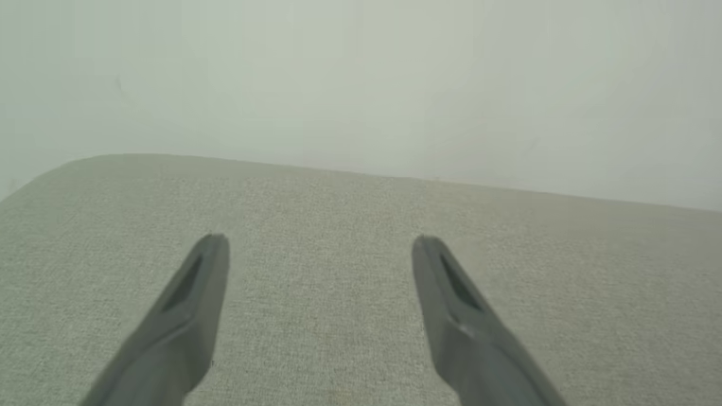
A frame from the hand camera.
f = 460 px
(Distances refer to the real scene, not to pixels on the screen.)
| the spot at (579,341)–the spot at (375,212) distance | 0.187 meters. |
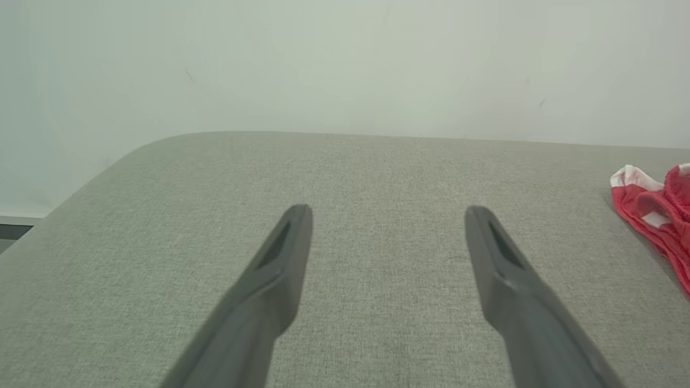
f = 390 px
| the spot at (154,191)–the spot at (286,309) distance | 0.345 meters. |
